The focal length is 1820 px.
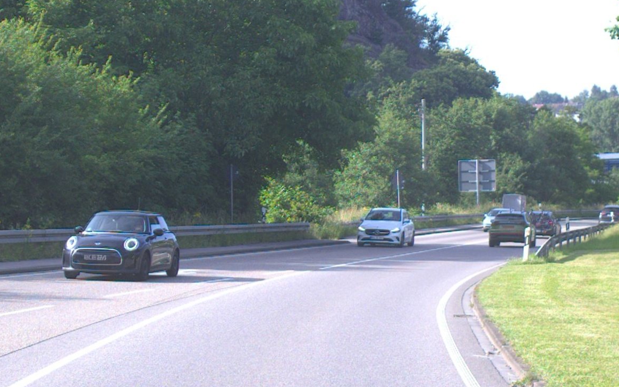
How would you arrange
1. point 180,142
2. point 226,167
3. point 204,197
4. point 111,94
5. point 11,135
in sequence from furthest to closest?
point 226,167 > point 204,197 > point 180,142 > point 111,94 > point 11,135

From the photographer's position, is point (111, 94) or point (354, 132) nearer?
point (111, 94)

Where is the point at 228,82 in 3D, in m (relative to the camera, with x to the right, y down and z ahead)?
(-2.84, -3.87, 64.11)

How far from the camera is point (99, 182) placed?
5152cm

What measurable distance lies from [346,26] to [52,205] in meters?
23.4

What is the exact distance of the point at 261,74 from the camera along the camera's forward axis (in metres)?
65.2

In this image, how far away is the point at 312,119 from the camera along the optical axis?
7350 centimetres

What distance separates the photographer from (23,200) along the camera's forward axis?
4606 cm

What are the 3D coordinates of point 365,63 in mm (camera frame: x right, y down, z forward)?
(2163, -5002, 70884)

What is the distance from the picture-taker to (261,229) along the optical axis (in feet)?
216

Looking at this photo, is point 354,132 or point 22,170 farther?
point 354,132

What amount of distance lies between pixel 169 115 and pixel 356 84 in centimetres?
1668

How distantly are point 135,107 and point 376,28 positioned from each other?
57.8ft

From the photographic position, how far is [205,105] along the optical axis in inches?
2552

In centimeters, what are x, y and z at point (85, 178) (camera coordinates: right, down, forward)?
(-631, -43, 5111)

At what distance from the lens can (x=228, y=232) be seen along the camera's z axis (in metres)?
61.6

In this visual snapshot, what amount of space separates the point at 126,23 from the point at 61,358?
46970 millimetres

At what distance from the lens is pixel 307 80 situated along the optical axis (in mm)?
67616

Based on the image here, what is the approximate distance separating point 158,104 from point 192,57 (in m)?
7.29

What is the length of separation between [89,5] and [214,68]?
192 inches

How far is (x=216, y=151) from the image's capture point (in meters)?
63.3

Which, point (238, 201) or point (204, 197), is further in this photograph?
point (238, 201)

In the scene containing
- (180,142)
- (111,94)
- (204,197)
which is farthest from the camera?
(204,197)
